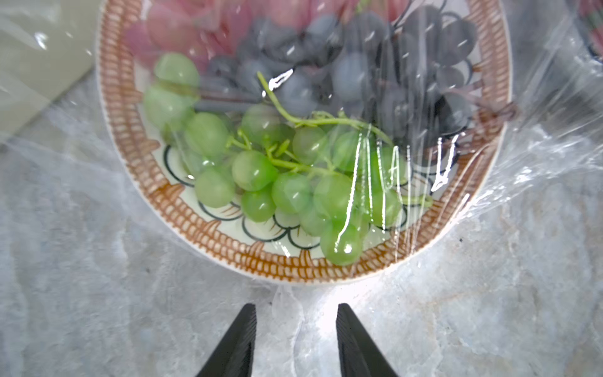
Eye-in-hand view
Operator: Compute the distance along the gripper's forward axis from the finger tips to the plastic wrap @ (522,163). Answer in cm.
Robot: 7.3 centimetres.
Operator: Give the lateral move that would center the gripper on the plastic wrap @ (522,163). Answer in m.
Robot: Right by 0.153 metres.
